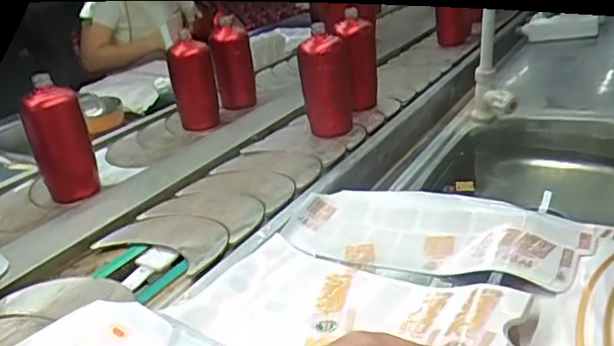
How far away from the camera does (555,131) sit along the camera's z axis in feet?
3.293

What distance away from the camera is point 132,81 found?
1.566m

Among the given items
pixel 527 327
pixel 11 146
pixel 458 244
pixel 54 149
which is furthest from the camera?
pixel 11 146

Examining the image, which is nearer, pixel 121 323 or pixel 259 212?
pixel 121 323

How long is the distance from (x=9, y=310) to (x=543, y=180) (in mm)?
818

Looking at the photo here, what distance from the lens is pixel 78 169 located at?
0.847 meters

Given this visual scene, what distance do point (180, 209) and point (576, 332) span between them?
1.756 feet

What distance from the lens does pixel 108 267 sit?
679mm

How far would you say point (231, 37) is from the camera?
1164mm

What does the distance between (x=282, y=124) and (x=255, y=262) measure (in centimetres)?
51.4

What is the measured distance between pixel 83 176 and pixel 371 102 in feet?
1.761

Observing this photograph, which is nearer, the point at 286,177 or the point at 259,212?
the point at 259,212

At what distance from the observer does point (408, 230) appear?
66.4cm

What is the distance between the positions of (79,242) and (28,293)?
11.1cm

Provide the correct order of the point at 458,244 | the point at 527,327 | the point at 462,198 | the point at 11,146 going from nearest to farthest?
the point at 527,327
the point at 458,244
the point at 462,198
the point at 11,146

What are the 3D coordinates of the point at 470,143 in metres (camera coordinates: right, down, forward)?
(0.299, -0.054, 0.987)

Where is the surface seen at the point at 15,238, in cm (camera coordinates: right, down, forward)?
(-40.0, 9.0, 74.2)

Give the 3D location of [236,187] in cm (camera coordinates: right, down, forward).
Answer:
(-10.8, 2.2, 83.7)

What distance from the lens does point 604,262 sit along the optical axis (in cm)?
52.8

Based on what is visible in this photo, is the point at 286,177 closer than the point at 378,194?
No

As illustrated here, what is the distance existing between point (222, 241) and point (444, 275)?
0.904 ft

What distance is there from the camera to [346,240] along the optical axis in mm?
674

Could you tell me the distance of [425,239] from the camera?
621 mm
